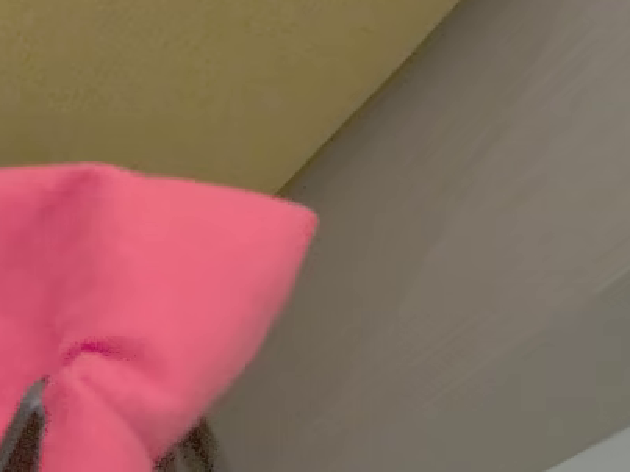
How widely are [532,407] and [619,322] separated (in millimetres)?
105

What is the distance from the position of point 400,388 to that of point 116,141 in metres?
0.256

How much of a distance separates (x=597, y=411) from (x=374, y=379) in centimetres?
19.4

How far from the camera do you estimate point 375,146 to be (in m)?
0.566

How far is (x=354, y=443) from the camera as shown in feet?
1.875

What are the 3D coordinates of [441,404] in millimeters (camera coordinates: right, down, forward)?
(83, 114, 549)

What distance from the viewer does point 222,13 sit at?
43.2cm

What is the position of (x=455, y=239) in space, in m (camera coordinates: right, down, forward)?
(0.085, 0.004, 0.532)

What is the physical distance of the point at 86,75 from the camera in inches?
16.78

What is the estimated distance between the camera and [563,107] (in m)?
0.505

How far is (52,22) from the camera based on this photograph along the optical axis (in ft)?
1.313

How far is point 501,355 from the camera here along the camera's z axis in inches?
20.48

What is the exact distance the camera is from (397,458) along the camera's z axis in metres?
0.605

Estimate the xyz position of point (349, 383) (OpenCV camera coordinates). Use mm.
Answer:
(24, 105, 567)

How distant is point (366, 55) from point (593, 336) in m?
0.222

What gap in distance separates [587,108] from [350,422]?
0.811 ft

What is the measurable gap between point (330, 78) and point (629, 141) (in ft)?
0.539

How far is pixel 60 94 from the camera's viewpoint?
1.407ft
